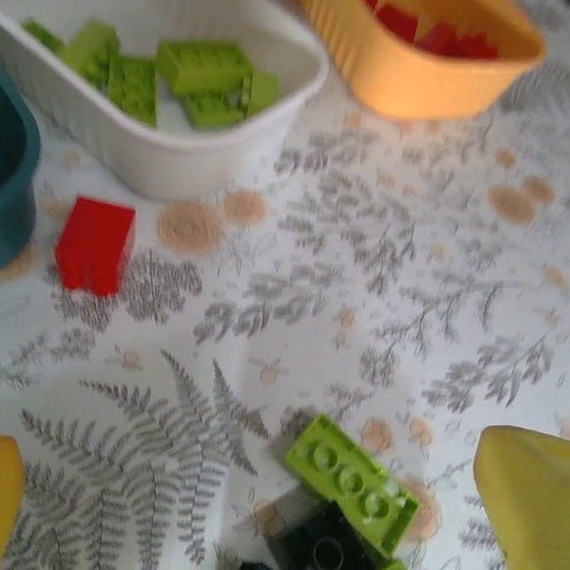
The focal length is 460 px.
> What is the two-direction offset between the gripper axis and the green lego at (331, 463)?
right by 0.043 m; down by 0.105 m
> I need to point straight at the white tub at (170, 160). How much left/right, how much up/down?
left by 0.040 m; up by 0.024 m
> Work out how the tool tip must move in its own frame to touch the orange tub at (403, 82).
right by 0.121 m; up by 0.059 m; forward by 0.310 m
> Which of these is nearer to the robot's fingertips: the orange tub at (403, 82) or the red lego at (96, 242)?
the red lego
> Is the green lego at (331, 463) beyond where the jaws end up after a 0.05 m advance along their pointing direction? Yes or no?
yes
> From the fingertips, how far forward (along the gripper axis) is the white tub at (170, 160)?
approx. 0.184 m
